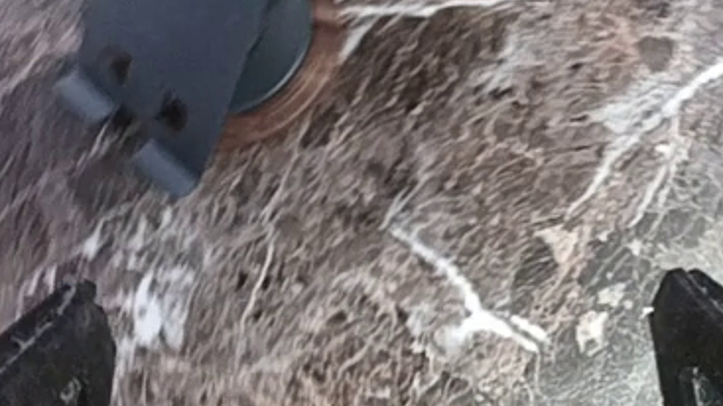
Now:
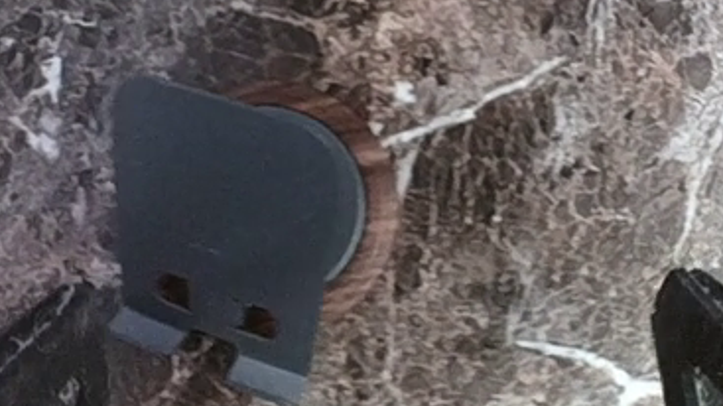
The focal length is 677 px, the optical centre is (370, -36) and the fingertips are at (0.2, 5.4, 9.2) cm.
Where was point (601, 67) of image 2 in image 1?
[567, 15]
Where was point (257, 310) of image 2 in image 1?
[177, 105]
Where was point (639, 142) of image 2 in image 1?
[574, 95]
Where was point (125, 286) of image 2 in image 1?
[80, 53]
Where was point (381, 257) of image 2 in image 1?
[302, 104]
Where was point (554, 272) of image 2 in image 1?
[449, 180]
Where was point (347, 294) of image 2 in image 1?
[260, 125]
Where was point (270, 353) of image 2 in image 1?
[172, 145]
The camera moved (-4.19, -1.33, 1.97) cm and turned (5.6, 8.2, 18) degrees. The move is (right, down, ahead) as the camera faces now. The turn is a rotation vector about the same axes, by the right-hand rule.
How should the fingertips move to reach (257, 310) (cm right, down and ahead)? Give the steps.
In image 1: (177, 105)
Lens distortion: large, but it has little effect on this depth
With the camera's turn undone = (177, 105) rotated by (-5.6, -8.2, -18) degrees = (130, 257)
Parallax in x = 130 - 257 = -127 px
Pixels from centre = 130 - 370 = -240 px
Depth = (focal length · move right - pixels from centre · move ahead) / parallax = (677 · (-4.19) - (-240) · 1.97) / (-127) = (-2836.63 - (-472.8)) / (-127) = -2363.83 / (-127) = 18.6 cm
Right of the camera ≈ -3.5 cm
Down from the camera ≈ 10.5 cm
Offset = (right, down, depth) - fingertips = (-3.5, 10.5, 18.6) - (0.2, 5.4, 9.2) = (-3.7, 5.1, 9.4) cm
If I closed now, would that point be between the fingertips? no
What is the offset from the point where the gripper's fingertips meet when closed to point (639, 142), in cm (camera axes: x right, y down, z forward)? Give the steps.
In image 1: (574, 95)
Lens distortion: too large to triangulate
Estimated depth ≈ 23.4 cm
Right of the camera ≈ 10.1 cm
Down from the camera ≈ 6.7 cm
Offset = (right, down, depth) - fingertips = (10.1, 6.7, 23.4) - (0.2, 5.4, 9.2) = (9.9, 1.3, 14.2) cm
If I closed now, would that point be between the fingertips? no
